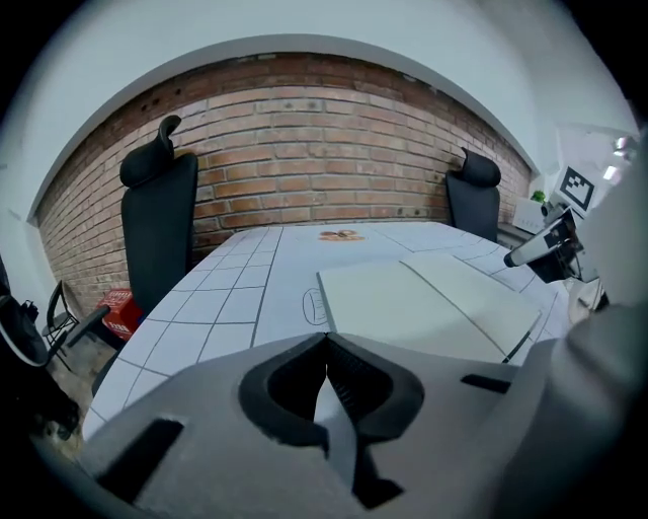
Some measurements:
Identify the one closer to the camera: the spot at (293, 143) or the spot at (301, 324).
The spot at (301, 324)
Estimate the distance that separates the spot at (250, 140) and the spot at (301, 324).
61 centimetres
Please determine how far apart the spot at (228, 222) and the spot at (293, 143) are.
38 centimetres
